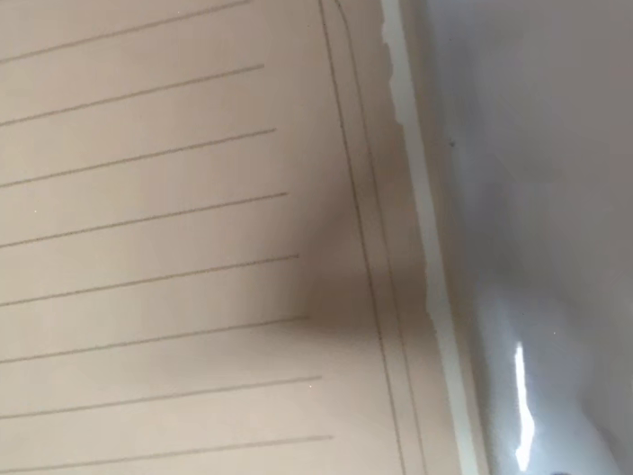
From the camera, how far is the surface at x=191, y=248? Answer in centimetres. Leave out the unit.
12.6
What's the distance from my viewpoint to the surface at x=25, y=178? Answer in centimetres. Leave out the unit.
13.0
Along the viewing direction, how far away is the surface at x=8, y=203? Answer in centimetres. Leave out the unit.
13.2
How far into the scene is the surface at x=281, y=302, counting from the camera? Answer in centimetres. Leave out the unit.
12.4
From where this photo was taken, how far away is the surface at x=276, y=317? Answer in centimetres. Leave out the unit.
12.5
Compute the norm of the vector from the surface at x=8, y=203 to the surface at x=25, y=178. Answer in centimetres. Leave out the unit.
0.7
Range to the surface at x=357, y=259? Answer in centimetres. Leave out the unit.
12.0
